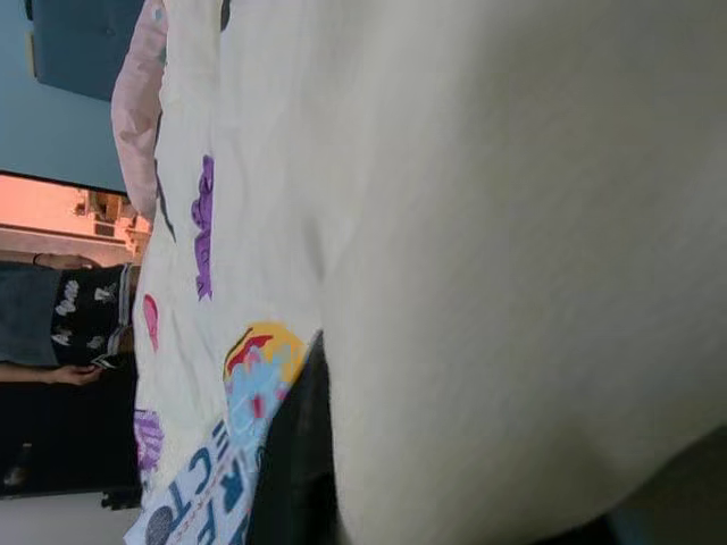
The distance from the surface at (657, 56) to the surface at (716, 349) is 2 inches.
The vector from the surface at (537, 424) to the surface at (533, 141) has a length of 2 inches.
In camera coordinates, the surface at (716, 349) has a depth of 3 inches.
